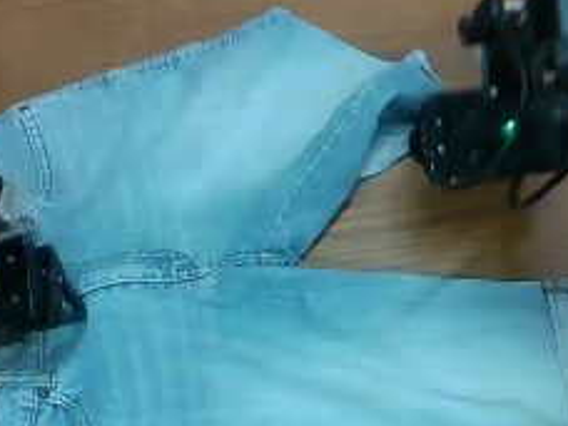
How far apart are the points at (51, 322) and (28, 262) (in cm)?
4.7
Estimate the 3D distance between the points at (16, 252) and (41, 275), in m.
0.025
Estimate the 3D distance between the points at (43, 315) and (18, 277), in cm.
3.3
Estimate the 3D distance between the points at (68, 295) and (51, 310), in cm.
6.4
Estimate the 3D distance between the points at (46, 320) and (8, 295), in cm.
3.2
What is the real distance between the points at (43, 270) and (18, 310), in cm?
4.1
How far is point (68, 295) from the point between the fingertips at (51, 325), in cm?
4.5
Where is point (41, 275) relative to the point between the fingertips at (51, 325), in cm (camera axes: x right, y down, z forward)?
1.0, -3.5, -8.5
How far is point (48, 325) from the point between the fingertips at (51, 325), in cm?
9.3
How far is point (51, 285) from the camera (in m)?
0.852
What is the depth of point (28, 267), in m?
0.837
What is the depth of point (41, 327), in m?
0.850
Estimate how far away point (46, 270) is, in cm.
85.4
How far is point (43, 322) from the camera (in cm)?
84.5
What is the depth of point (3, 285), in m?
0.842
